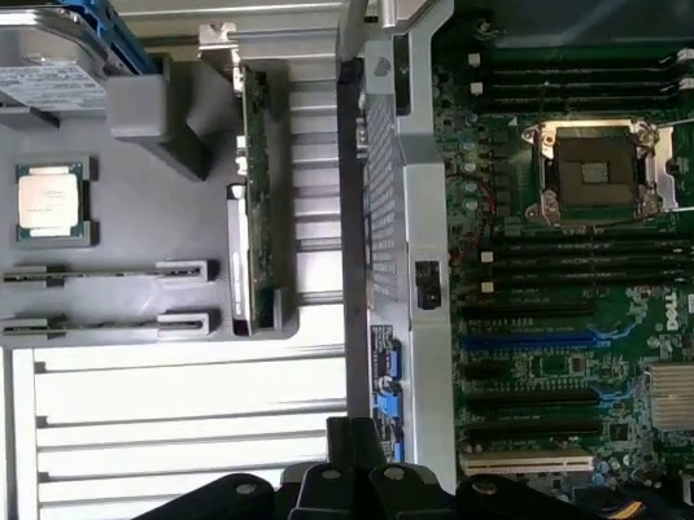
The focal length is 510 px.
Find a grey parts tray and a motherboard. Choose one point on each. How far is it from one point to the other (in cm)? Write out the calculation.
Grey parts tray: at (117, 289), depth ≈ 36.9 cm
Motherboard: at (584, 154), depth ≈ 36.1 cm
Offset across the image ≈ 34.8 cm
Depth offset = 36.9 - 36.1 = 0.8 cm
Total distance = sqrt(offset across the image^2 + depth offset^2) = sqrt(34.8^2 + 0.8^2) = 34.8 cm
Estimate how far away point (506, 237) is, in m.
0.36
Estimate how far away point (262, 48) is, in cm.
38.7
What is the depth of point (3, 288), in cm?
36.7
